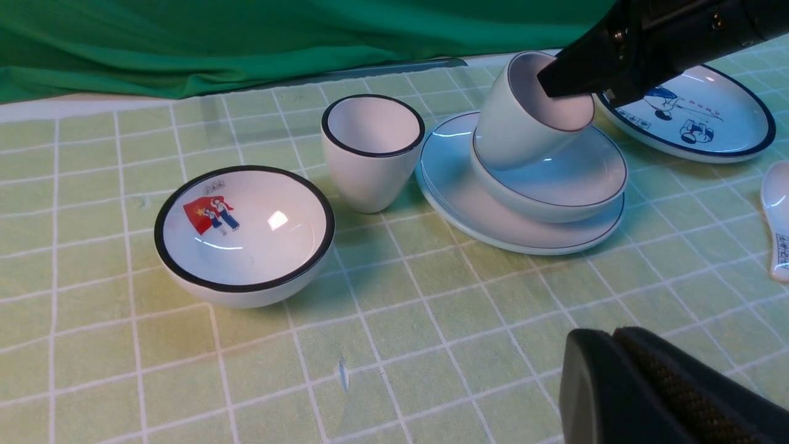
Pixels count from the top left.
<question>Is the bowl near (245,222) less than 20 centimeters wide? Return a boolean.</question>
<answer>True</answer>
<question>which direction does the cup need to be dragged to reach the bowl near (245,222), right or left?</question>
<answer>Left</answer>
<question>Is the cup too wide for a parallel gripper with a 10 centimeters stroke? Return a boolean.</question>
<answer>False</answer>
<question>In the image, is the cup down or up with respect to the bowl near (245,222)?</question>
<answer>Up</answer>
